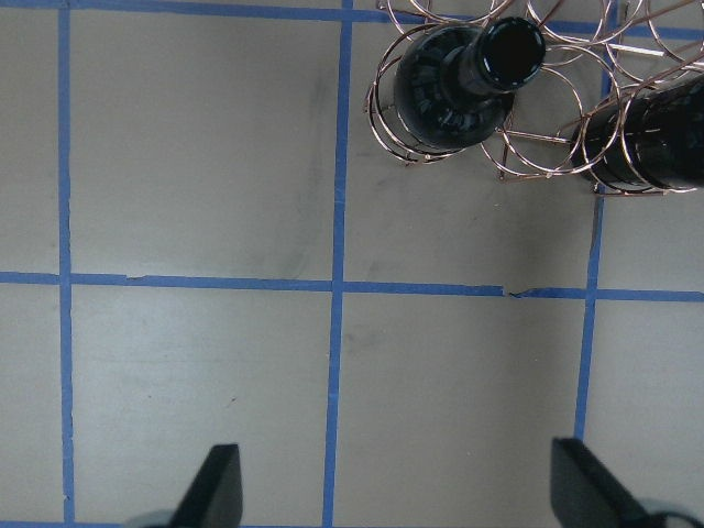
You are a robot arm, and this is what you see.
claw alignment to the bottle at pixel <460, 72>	Right by 3.7 centimetres / up by 14.1 centimetres.
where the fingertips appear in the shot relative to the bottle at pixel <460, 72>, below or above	Below.
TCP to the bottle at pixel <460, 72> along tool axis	9.1 centimetres.
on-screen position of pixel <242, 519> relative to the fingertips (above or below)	Below.
